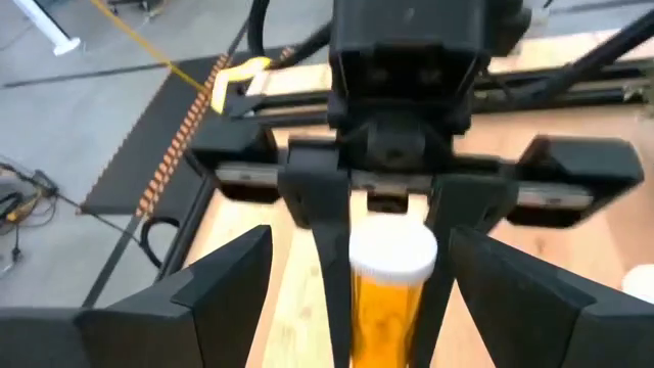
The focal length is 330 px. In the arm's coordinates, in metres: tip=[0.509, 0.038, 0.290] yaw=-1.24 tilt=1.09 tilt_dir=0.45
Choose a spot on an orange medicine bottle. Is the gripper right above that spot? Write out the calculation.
Orange medicine bottle: at (393, 246)
Going straight down, the gripper lands at: (360, 245)
Offset right in the image ≈ 0.011 m
Offset up in the image ≈ -0.008 m
Image right, in the arm's axes = (cos(yaw), sin(yaw)) = (cos(-1.24), sin(-1.24)) = (0.325, -0.946)
Image up, in the arm's axes = (-sin(yaw), cos(yaw)) = (0.946, 0.325)
Move = offset right × image right + offset up × image up = 0.011 × (0.325, -0.946) + (-0.008) × (0.946, 0.325) = (-0.004, -0.013) m
Target = tip + move = (0.509, 0.038) + (-0.004, -0.013) = (0.505, 0.025) m
Distance to move = √((-0.004)² + (-0.013)²) = 0.014 m
Lined up (within 0.02 m)? 0.014 < 0.02, so yes
